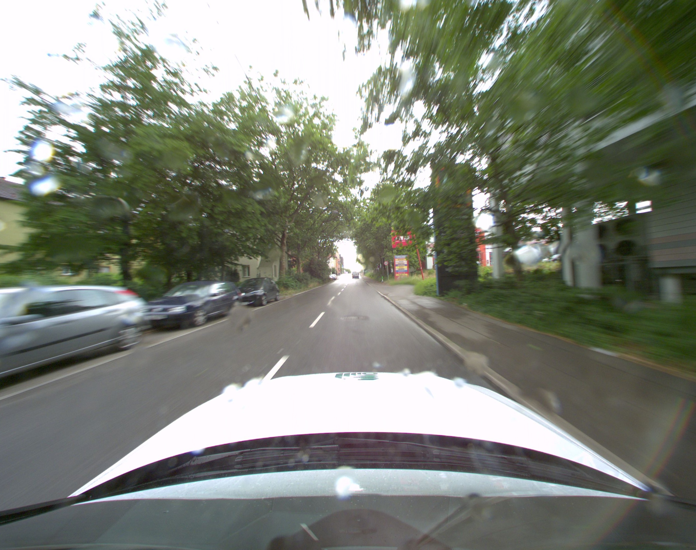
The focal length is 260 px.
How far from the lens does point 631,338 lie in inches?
174

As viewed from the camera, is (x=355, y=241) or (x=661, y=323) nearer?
(x=661, y=323)

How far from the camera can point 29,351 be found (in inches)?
158

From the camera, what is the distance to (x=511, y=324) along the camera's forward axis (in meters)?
6.70

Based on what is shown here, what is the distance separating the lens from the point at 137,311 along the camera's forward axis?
6002mm

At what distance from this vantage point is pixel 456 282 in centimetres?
1265

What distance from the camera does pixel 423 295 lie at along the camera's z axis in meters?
15.5

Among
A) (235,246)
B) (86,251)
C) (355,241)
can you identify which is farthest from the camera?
(355,241)

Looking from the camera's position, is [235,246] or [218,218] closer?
[218,218]

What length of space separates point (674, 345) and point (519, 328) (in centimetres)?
254

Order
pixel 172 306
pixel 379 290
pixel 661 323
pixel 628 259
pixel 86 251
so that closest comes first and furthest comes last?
pixel 661 323, pixel 172 306, pixel 628 259, pixel 86 251, pixel 379 290

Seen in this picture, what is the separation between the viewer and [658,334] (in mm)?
4050

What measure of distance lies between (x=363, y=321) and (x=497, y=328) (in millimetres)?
3848

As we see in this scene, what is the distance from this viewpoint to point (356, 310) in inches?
449

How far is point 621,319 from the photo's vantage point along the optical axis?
4.78 m

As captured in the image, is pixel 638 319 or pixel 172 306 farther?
pixel 172 306

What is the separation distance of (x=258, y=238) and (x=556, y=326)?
23.0 metres

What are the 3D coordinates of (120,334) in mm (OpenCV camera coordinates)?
(-4959, 1281, 5567)

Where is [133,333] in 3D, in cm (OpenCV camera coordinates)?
(-500, 134, 594)

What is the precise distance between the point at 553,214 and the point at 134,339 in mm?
23425

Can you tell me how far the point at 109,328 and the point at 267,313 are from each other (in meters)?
5.78

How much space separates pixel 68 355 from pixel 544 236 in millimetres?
23774

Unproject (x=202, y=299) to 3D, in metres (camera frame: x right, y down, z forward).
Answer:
(-5.07, 0.85, 8.75)
